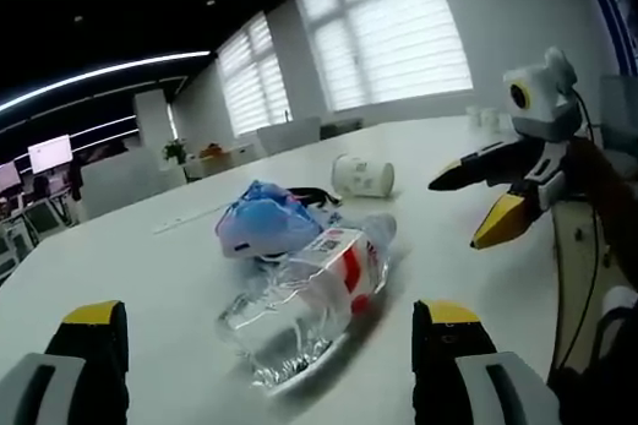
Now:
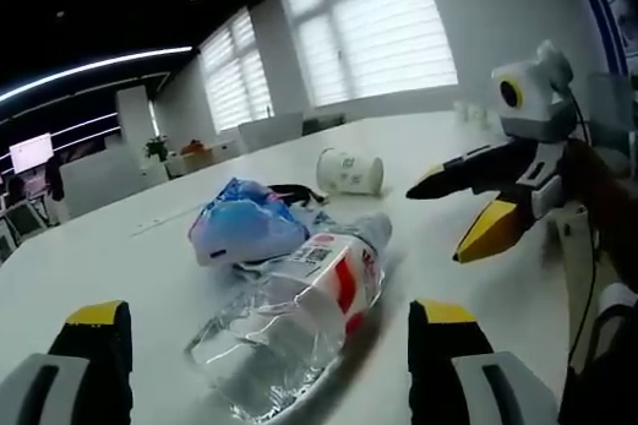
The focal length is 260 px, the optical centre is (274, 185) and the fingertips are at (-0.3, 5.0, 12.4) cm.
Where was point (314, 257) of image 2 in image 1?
[326, 246]
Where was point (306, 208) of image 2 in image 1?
[322, 209]
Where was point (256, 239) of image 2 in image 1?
[276, 234]
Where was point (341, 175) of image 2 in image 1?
[354, 180]
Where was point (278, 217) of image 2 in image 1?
[296, 215]
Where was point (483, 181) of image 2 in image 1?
[496, 174]
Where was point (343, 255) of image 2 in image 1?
[350, 245]
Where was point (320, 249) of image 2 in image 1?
[331, 240]
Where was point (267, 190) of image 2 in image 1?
[286, 192]
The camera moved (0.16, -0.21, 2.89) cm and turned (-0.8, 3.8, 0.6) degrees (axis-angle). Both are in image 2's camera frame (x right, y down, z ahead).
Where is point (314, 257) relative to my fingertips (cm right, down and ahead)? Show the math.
In image 1: (326, 246)
Lens distortion: small
With the camera's turn undone = (326, 246) rotated by (0.8, -3.8, -0.6) degrees = (309, 241)
Shift in y = 241 - 257 = -16 px
Pixels from centre = 241 - 185 = 56 px
Depth = (focal length * move down - pixels from centre * move ahead) / shift = (260 * (-0.21) - 56 * 2.89) / (-16) = (-54.6 - 161.84) / (-16) = -216.44 / (-16) = 13.5 cm
Right of the camera ≈ 2.2 cm
Down from the camera ≈ 3.9 cm
Offset = (right, down, depth) - fingertips = (2.2, 3.9, 13.5) - (-0.3, 5.0, 12.4) = (2.5, -1.1, 1.1) cm
If I closed now, would that point be between the fingertips? maybe
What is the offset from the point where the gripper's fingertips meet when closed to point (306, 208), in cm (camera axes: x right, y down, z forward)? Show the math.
In image 1: (322, 209)
Lens distortion: small
With the camera's turn undone = (322, 209) rotated by (0.8, -3.8, -0.6) degrees = (305, 205)
Shift in y = 205 - 208 = -3 px, too small to triangulate
Depth ≈ 34.8 cm
Right of the camera = (x - centre x) * depth / focal length = (306 - 274) * 34.8 / 260 = 4.3 cm
Down from the camera = (y - centre y) * depth / focal length = (208 - 185) * 34.8 / 260 = 3.1 cm
Offset = (right, down, depth) - fingertips = (4.3, 3.1, 34.8) - (-0.3, 5.0, 12.4) = (4.6, -1.9, 22.4) cm
If I closed now, would that point be between the fingertips? no
